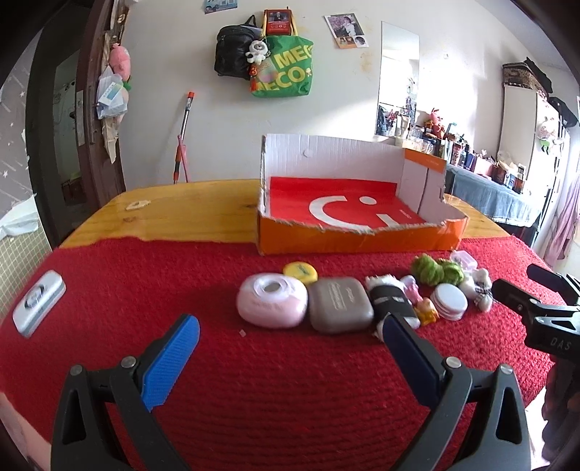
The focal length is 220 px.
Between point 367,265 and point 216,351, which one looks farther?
point 367,265

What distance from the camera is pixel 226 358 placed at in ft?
0.46

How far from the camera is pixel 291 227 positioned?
0.784 feet

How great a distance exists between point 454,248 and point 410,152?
0.700ft

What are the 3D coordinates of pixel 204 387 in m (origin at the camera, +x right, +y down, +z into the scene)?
(-0.056, 0.090, 0.119)

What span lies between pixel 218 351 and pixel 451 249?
34.3cm

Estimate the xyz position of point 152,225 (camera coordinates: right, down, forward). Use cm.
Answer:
(-21.0, -3.9, 29.3)

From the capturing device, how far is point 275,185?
16.29 inches

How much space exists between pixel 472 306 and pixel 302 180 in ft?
1.17

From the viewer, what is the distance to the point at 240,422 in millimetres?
102

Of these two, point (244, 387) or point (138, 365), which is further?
point (244, 387)

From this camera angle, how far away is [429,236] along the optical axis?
0.27 metres

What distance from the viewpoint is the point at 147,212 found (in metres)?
0.33

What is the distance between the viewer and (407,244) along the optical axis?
0.27 metres

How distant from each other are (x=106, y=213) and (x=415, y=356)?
49.4cm

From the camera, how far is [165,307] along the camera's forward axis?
0.560 ft

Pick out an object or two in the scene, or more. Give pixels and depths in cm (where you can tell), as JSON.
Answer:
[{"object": "red mat", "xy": [145, 275], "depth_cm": 20.1}, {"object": "green scrunchie", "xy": [437, 272], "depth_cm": 20.8}, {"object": "grey case", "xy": [340, 303]}, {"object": "white plush", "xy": [479, 290]}, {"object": "black roll", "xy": [390, 301]}, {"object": "white tin", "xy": [450, 301]}]

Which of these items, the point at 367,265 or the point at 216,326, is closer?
the point at 216,326
